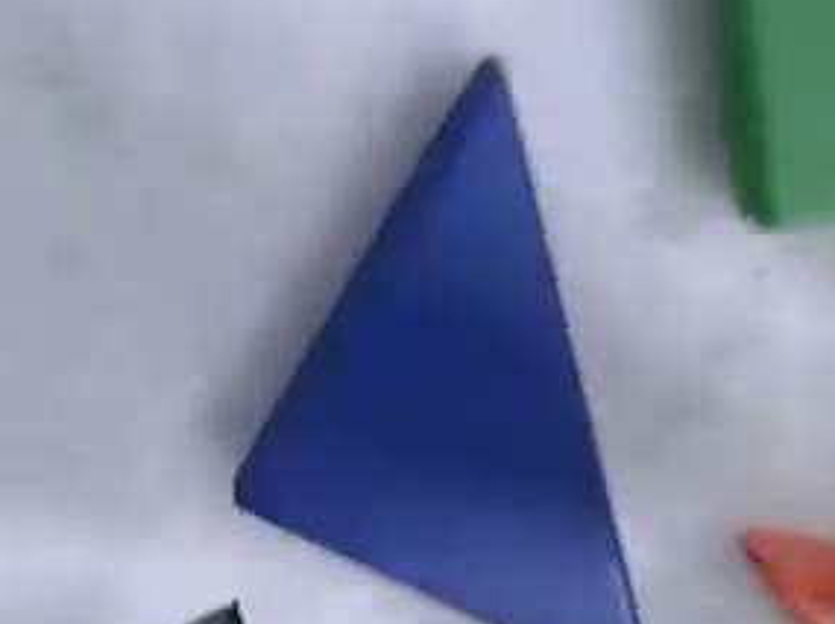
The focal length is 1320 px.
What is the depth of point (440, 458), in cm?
12.7
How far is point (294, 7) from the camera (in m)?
0.119
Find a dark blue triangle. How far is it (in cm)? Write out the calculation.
Position in the image: (458, 426)
Edges: (248, 454), (578, 373)
Size in pixels = √((578 - 248)² + (454 - 373)²) = 340 px
True size ≈ 3.3 cm
Distance from the camera = focal length · true size / size in pixels = 1320 · 3.3 / 340 = 12.8 cm
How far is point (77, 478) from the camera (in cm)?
13.4
